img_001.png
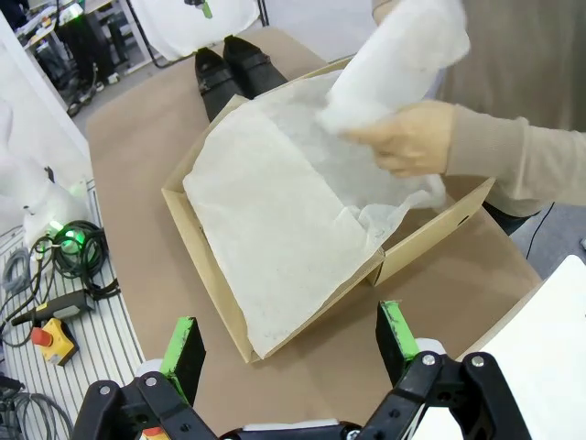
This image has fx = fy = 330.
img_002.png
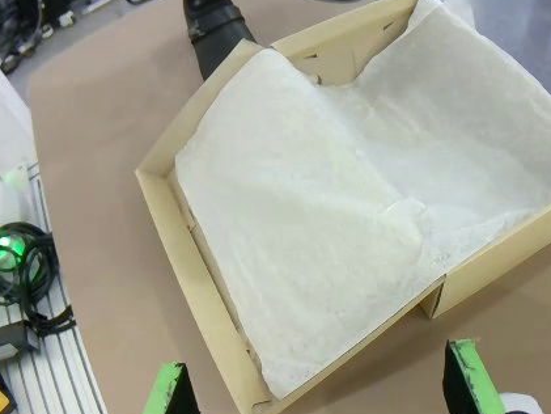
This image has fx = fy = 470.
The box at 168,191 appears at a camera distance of 23.0 inches.
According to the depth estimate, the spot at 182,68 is 28.4 inches from the camera.
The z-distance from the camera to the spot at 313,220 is 17.0 inches.
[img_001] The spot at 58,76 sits 93.1 inches from the camera.
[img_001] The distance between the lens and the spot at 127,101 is 29.9 inches.
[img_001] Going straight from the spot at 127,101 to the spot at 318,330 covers 29.3 inches.
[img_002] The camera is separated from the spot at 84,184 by 25.2 inches.
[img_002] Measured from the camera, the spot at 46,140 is 27.9 inches away.
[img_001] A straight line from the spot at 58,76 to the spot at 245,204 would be 126.4 inches long.
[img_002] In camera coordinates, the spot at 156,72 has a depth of 28.8 inches.
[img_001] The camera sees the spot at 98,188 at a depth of 24.6 inches.
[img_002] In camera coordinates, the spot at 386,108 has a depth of 23.2 inches.
